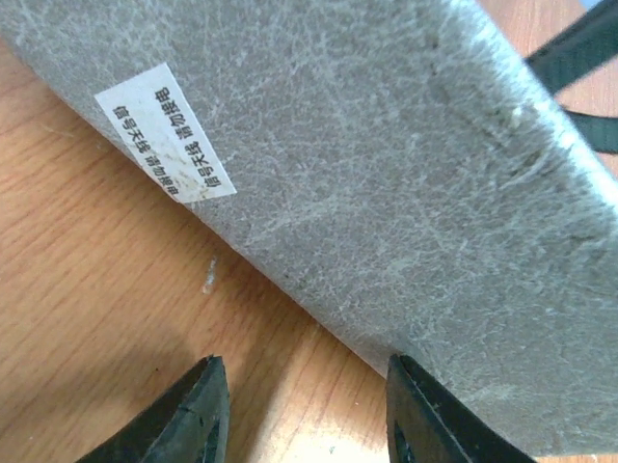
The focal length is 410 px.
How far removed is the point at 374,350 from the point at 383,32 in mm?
71

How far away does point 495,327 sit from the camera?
79 mm

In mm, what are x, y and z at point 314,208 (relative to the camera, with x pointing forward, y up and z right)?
(75, 4, 1)

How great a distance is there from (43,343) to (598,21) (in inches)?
6.20

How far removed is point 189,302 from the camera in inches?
4.08

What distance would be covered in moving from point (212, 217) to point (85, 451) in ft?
0.178

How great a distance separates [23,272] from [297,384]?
0.073 m

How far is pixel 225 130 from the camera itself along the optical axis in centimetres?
7.0

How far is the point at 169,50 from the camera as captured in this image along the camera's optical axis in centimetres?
6.4

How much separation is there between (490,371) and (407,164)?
53 mm

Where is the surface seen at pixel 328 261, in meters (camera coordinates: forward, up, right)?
(0.083, -0.006, 0.004)

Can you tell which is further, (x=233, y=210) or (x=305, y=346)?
(x=305, y=346)

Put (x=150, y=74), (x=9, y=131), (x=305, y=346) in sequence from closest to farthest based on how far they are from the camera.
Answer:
(x=150, y=74)
(x=9, y=131)
(x=305, y=346)

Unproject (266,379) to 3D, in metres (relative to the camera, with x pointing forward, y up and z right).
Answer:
(0.108, -0.040, -0.011)

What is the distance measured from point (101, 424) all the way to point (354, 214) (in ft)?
0.226

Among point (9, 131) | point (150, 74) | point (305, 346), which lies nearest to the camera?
point (150, 74)

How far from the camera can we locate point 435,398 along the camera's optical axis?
7.0cm

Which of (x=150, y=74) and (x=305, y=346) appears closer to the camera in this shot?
(x=150, y=74)

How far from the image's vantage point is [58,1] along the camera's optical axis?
0.065 meters

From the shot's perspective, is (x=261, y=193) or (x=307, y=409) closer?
(x=261, y=193)

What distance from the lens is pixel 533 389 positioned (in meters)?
0.087

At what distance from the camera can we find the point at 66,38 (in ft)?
0.227

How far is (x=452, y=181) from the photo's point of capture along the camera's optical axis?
0.207 ft
